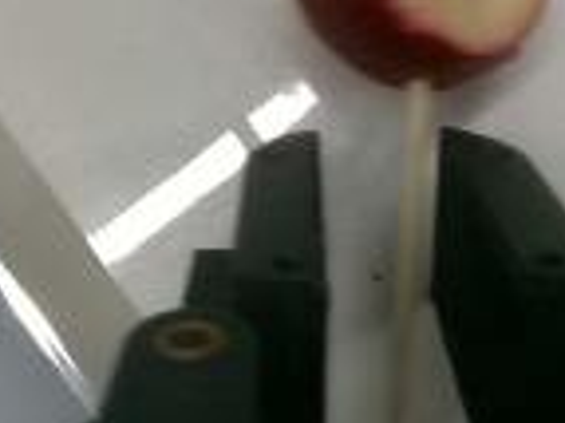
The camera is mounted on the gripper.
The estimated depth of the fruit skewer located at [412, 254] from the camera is 0.12 meters.
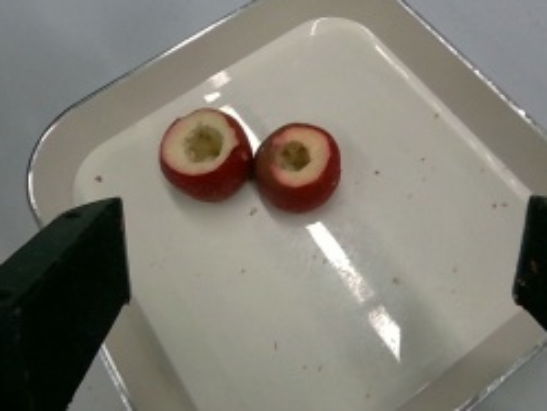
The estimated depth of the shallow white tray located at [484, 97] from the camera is 0.16 meters.
